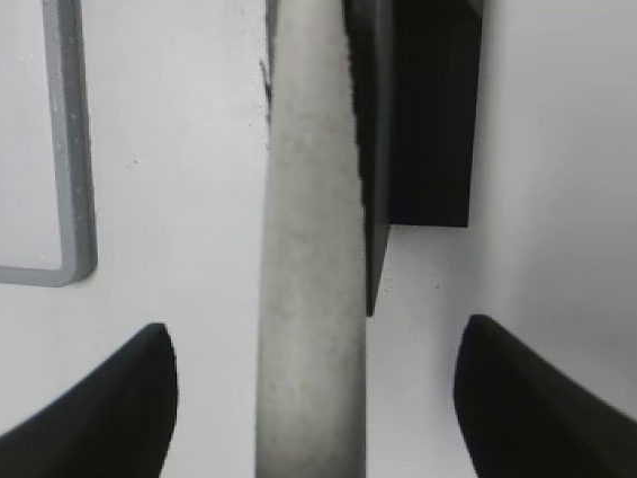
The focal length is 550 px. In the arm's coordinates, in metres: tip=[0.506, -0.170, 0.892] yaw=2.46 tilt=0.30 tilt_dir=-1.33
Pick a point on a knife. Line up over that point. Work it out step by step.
Knife: at (307, 339)
Going straight down, the gripper lands at: (317, 365)
Offset right in the picture ≈ 0.005 m
Offset up in the picture ≈ 0.019 m
Picture right, in the arm's axes = (cos(yaw), sin(yaw)) = (cos(2.46), sin(2.46)) = (-0.777, 0.630)
Picture up, in the arm's axes = (-sin(yaw), cos(yaw)) = (-0.630, -0.777)
Move = offset right × picture right + offset up × picture up = 0.005 × (-0.777, 0.630) + 0.019 × (-0.630, -0.777) = (-0.016, -0.012) m
New position = tip + move = (0.506, -0.170) + (-0.016, -0.012) = (0.490, -0.182) m
Distance to move = √((-0.016)² + (-0.012)²) = 0.02000 m
Lined up to begin with (within 0.02 m)? 0.02000 ≥ 0.02, so no
